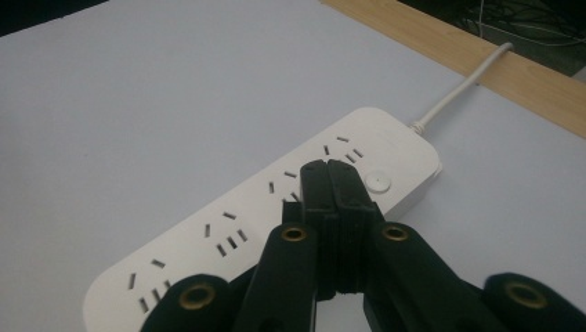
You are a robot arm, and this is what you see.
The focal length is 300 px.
Between pixel (x=402, y=259) and pixel (x=64, y=143), the greater distance from the camera belongs to pixel (x=64, y=143).
Of pixel (x=268, y=137) and pixel (x=471, y=190), the more remote from the camera is pixel (x=268, y=137).
For pixel (x=50, y=165) versus pixel (x=82, y=285), closer to the camera is pixel (x=82, y=285).
The actual distance between pixel (x=64, y=143) and pixel (x=402, y=259) is close to 27.7 cm.
Pixel (x=242, y=127) appears at a camera distance of 24.2 cm.
The distance of pixel (x=50, y=165) from pixel (x=268, y=137) is about 16.9 cm.
